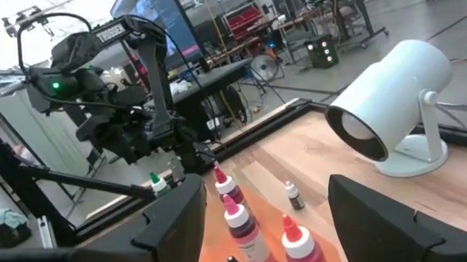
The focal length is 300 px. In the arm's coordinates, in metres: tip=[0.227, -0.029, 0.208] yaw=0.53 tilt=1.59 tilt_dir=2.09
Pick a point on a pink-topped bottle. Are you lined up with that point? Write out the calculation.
Pink-topped bottle: pixel (304, 254)
Spot straight below the gripper: below the image
Error right in the image: about -0.007 m
Error up in the image: about 0.120 m
Image right, in the arm's axes = (cos(yaw), sin(yaw)) = (cos(0.53), sin(0.53)) = (0.863, 0.506)
Image up, in the arm's axes = (-sin(yaw), cos(yaw)) = (-0.506, 0.863)
Move = error right * image right + error up * image up = -0.007 * (0.863, 0.506) + 0.120 * (-0.506, 0.863) = (-0.067, 0.100) m
New position = tip + move = (0.227, -0.029) + (-0.067, 0.100) = (0.160, 0.071) m
Distance to move = sqrt((-0.067)^2 + 0.100^2) = 0.120 m
Lined up (within 0.02 m)? 0.120 >= 0.02, so no
